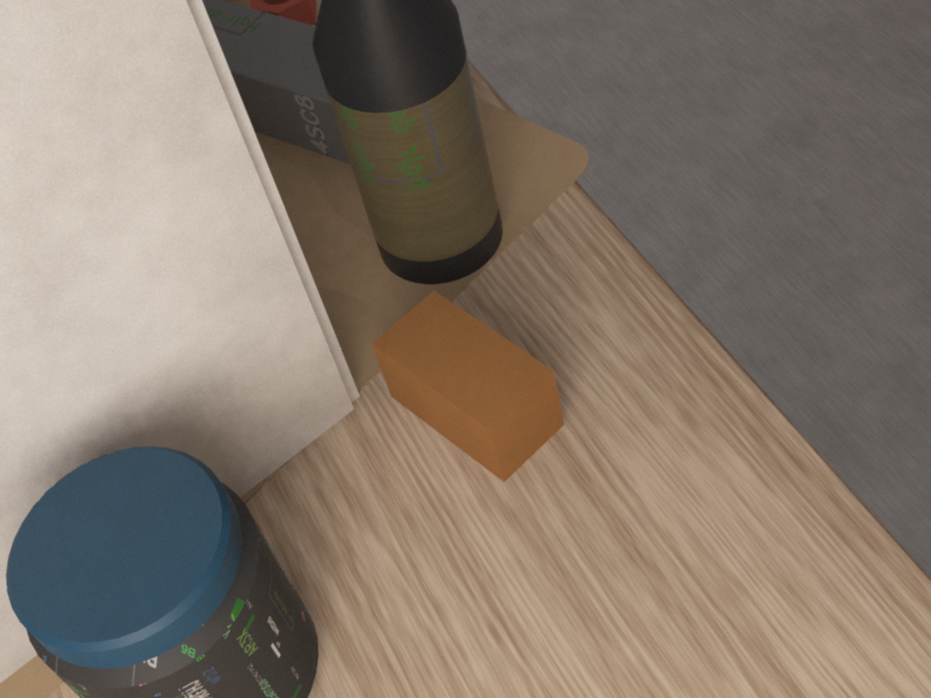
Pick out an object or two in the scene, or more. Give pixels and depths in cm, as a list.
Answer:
- block (470, 384): 45.5 cm

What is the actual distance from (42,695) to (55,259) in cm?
17.3

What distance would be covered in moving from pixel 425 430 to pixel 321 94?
177mm

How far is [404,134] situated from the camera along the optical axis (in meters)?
0.468

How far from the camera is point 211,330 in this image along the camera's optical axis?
0.423 meters

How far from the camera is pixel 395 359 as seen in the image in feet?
1.537

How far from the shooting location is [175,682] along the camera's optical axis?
0.359 m

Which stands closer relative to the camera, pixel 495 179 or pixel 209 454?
pixel 209 454

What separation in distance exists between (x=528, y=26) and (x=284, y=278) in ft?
4.178

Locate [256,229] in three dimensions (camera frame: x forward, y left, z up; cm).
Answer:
(41.2, 7.0, 4.0)

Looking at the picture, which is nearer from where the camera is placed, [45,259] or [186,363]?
[45,259]

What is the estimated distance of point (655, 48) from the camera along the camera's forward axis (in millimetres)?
1560

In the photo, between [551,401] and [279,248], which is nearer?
[279,248]

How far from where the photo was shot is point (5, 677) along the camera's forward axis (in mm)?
449

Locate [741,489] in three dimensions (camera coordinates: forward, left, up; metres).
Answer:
(0.448, -0.101, -0.051)

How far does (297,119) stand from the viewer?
0.589 m

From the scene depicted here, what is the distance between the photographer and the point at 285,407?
1.545 ft

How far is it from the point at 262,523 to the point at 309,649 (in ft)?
0.230
